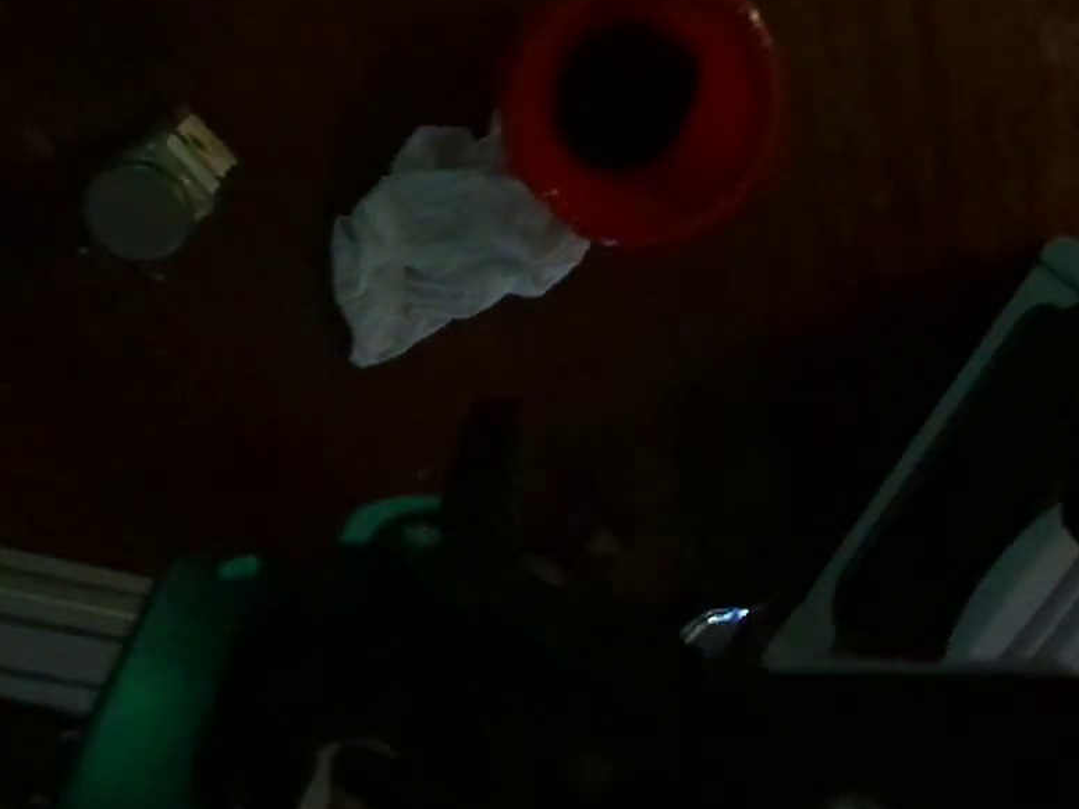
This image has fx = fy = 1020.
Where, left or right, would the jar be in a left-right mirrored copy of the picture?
Right.

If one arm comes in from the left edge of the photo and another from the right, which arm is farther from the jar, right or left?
Right.

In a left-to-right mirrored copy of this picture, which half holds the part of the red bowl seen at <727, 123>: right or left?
Left.

